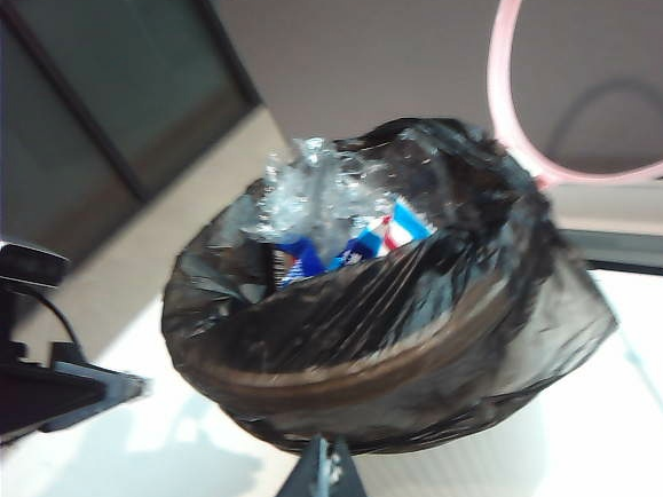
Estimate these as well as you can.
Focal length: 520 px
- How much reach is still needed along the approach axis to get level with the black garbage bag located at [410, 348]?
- around 119 mm
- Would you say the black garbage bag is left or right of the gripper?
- right
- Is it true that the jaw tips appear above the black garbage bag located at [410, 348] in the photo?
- no
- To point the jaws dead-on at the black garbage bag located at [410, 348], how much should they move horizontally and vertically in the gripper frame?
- right by 24 mm and down by 90 mm
